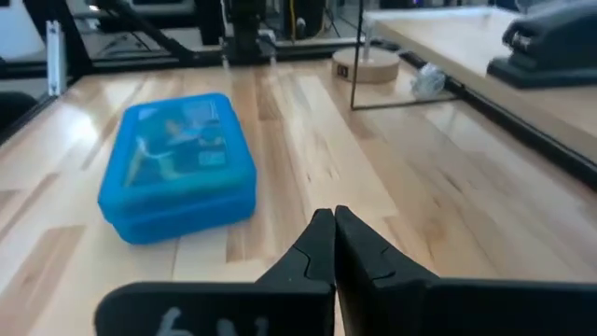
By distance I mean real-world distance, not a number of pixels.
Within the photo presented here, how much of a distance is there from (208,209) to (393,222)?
0.581ft

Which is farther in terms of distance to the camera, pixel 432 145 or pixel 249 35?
pixel 249 35

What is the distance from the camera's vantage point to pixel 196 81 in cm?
62.0

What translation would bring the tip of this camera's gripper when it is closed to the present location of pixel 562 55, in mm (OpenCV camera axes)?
(148, -88, 74)

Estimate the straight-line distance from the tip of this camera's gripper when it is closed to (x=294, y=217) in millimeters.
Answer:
197

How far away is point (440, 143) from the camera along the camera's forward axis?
1.376ft

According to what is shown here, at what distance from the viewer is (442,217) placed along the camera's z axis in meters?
0.303

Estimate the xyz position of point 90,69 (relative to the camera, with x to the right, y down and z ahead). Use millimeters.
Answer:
(-471, -224, 670)

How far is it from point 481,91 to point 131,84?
626mm

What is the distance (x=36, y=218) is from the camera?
0.302 meters

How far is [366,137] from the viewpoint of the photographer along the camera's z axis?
1.414 feet

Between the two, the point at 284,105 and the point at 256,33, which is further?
the point at 256,33

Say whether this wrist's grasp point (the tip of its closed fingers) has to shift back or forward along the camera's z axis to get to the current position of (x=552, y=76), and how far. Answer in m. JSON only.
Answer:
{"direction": "forward", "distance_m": 0.073}

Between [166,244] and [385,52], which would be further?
[385,52]

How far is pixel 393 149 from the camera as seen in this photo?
405 millimetres

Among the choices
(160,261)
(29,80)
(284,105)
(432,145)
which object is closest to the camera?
(160,261)

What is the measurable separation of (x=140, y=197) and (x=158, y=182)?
0.80 inches

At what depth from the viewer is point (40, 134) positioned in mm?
439

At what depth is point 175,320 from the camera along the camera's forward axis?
0.119 ft

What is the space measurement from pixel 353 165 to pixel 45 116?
19.86 inches

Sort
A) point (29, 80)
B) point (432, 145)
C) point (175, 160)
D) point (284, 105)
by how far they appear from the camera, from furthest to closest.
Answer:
point (29, 80) > point (284, 105) > point (432, 145) > point (175, 160)

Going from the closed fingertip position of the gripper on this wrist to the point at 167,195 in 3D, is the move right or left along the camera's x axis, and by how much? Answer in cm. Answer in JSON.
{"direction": "left", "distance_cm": 12.6}

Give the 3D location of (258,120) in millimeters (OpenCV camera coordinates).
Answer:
(-67, -77, 473)

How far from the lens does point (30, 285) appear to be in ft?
0.790

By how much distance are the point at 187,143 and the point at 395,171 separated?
242 millimetres

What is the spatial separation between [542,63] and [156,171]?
0.310 meters

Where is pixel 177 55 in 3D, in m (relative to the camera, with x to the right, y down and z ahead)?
(-0.285, -0.263, 0.692)
